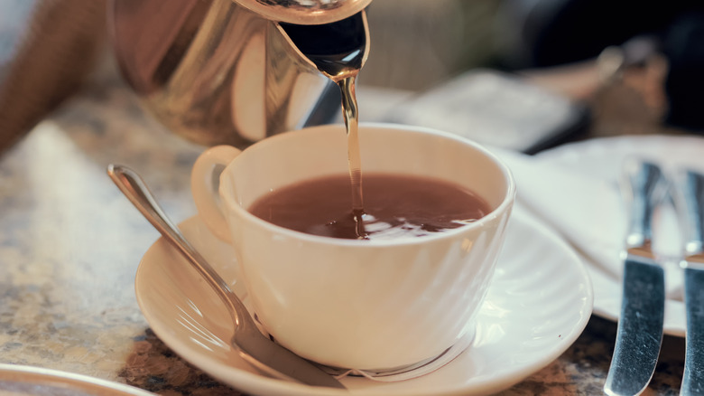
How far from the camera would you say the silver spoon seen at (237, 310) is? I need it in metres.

0.327 m.

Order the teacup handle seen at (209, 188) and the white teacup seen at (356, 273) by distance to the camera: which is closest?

The white teacup.

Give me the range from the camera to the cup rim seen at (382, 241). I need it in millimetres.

285 mm.

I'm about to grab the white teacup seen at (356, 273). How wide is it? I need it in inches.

3.6 in.

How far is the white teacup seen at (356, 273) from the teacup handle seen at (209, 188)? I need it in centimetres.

8.1 cm.

